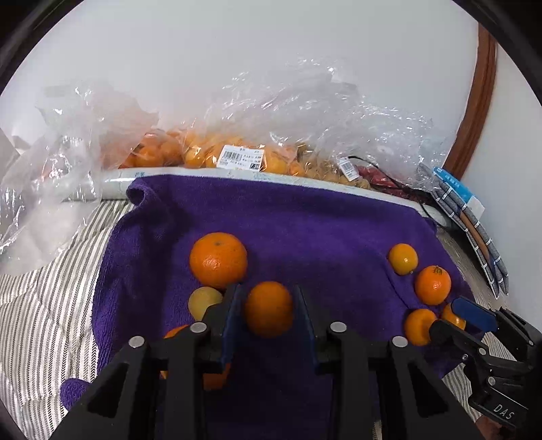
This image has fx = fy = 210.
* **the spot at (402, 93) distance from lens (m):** 0.301
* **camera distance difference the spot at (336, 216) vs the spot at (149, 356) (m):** 0.164
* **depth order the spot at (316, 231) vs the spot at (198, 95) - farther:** spot at (198, 95)
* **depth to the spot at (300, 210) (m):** 0.216
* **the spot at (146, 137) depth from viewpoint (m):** 0.233
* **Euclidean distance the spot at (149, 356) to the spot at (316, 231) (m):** 0.185
